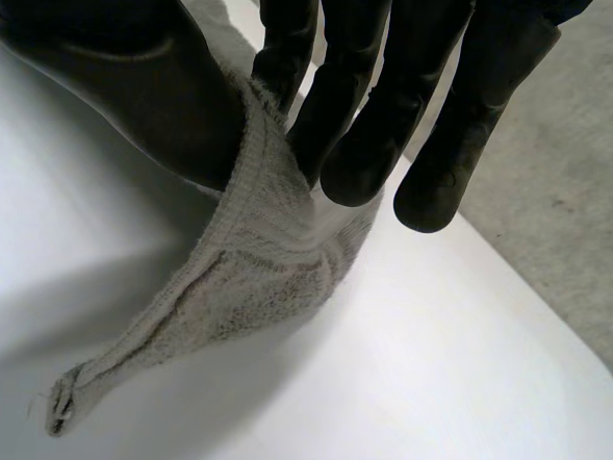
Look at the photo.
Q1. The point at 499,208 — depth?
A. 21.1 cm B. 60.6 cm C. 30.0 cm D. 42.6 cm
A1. B

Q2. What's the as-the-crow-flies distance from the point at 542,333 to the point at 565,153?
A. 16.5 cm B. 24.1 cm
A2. B

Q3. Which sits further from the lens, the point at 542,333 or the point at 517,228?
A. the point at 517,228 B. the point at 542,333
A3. A

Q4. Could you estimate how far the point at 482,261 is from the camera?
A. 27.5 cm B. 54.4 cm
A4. B

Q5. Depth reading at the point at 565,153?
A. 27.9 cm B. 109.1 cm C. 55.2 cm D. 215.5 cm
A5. C

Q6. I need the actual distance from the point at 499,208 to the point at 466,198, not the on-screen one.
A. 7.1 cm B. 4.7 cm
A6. B

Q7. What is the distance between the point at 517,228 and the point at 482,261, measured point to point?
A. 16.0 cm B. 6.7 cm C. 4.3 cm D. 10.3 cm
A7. D

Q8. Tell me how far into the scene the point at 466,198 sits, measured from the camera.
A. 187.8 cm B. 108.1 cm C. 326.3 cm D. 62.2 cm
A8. D

